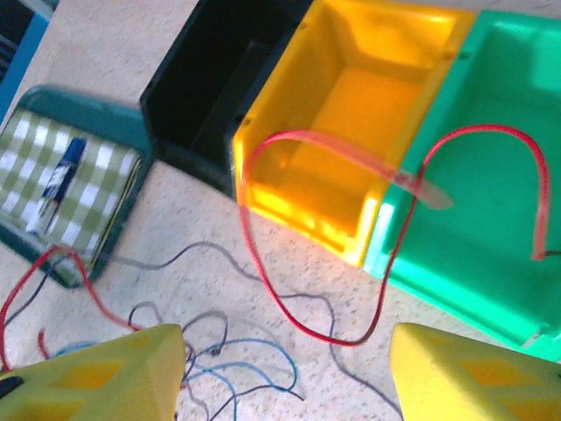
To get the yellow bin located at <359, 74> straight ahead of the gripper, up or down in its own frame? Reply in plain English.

For pointing at the yellow bin located at <359, 74>, the required vertical shift in the tool frame is up.

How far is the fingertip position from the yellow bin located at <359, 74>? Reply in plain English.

The Euclidean distance from the gripper fingertips to the yellow bin located at <359, 74> is 29.3 cm.

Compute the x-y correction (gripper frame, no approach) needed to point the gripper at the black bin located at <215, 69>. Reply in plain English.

Aligning the claw with the black bin located at <215, 69> in the gripper's own frame takes 7.3 cm to the left and 4.9 cm up.

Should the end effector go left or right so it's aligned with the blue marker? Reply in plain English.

Compared with the jaws, the blue marker is off to the left.

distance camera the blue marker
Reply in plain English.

The estimated depth of the blue marker from the camera is 41.7 cm.

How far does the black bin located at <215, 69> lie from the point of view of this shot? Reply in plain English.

In this image, the depth of the black bin located at <215, 69> is roughly 35.9 cm.

